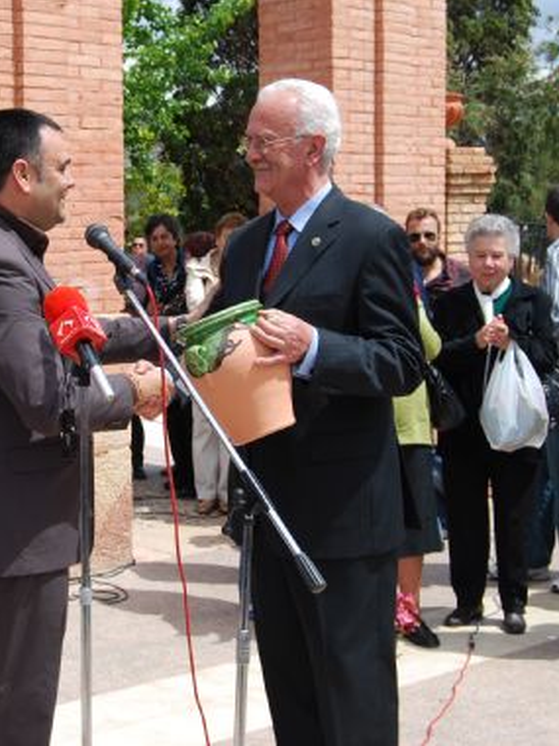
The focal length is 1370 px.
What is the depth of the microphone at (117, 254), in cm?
386.5
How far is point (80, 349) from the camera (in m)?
3.705
